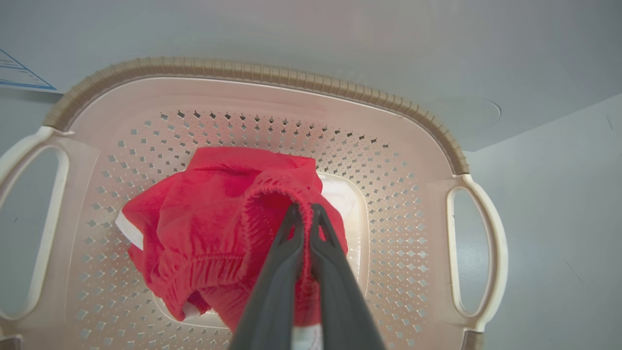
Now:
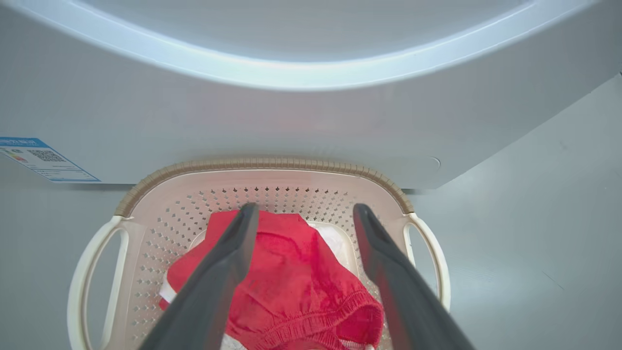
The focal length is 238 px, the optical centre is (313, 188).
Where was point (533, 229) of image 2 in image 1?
[560, 207]
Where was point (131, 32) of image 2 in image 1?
out of view
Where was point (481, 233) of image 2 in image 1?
[507, 204]
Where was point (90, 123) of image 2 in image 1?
out of view
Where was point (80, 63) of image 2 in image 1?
out of view
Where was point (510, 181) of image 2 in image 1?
[547, 151]
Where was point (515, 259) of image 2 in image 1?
[536, 237]
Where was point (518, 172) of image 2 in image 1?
[557, 142]
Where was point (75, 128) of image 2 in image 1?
out of view
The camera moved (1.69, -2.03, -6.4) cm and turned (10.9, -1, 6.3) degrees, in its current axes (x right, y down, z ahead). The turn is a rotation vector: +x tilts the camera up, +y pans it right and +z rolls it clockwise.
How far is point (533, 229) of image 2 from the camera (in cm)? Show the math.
Match in image 1: (560, 207)
Lens distortion: too large to triangulate
Depth by eye ≈ 44.5 cm
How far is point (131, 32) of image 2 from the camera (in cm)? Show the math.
Match in image 1: out of view, so can't triangulate
Depth by eye ≈ 14.5 cm
